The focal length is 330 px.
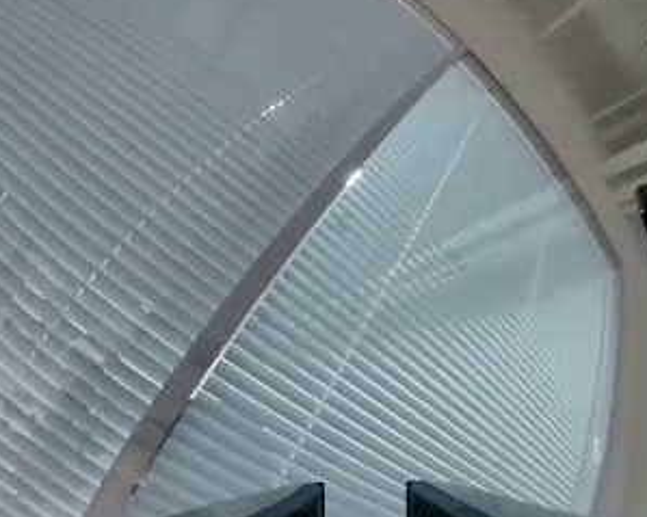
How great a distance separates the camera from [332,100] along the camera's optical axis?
0.572 m

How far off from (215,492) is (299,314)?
0.242 m

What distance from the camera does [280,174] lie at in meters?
0.478

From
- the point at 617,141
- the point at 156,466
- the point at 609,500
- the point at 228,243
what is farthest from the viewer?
the point at 617,141

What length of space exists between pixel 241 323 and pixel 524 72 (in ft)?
4.403

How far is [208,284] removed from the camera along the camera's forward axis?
15.46 inches

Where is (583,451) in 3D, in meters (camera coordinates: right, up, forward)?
(0.691, -0.488, 0.605)

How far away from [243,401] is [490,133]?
85.4 centimetres

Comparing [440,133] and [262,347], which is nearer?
[262,347]

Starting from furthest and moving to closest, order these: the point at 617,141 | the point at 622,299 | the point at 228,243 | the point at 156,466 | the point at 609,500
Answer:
the point at 617,141 > the point at 622,299 > the point at 609,500 > the point at 228,243 > the point at 156,466

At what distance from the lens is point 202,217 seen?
414 millimetres

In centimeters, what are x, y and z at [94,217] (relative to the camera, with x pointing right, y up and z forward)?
(-27.4, 5.8, 36.4)

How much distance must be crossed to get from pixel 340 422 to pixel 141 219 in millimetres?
363

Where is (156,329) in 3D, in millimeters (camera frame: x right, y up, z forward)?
(-192, -75, 352)

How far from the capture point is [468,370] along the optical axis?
52.0 centimetres

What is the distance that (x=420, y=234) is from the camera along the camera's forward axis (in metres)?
0.567

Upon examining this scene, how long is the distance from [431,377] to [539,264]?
47.5 cm

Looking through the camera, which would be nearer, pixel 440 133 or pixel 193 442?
pixel 193 442

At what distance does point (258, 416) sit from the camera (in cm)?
35.9

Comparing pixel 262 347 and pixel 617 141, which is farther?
pixel 617 141

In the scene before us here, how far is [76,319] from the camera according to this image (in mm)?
322

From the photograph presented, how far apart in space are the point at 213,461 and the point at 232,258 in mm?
246

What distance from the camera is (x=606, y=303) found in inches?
33.82
